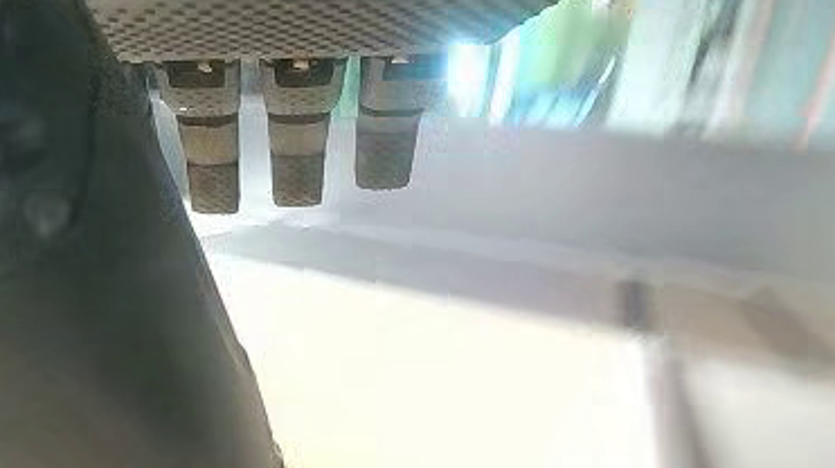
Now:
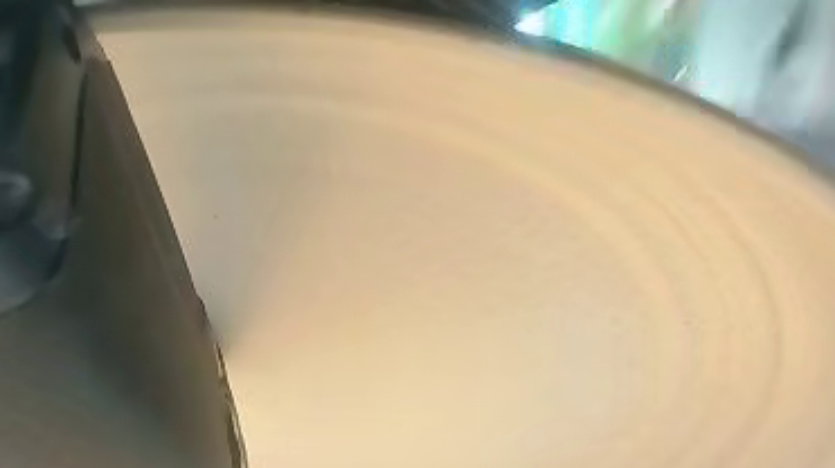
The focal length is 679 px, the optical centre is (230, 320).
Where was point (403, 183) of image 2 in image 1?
hidden
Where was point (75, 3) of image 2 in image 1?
on the gripper
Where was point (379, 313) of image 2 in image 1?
out of view
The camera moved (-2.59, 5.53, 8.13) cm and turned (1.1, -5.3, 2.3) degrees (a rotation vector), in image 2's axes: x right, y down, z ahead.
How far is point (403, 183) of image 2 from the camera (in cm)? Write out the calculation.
In image 1: hidden, so can't triangulate
Depth ≈ 11.2 cm
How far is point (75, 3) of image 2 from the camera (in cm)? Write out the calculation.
In image 1: it moves with the camera, so can't triangulate
Depth ≈ 5.6 cm
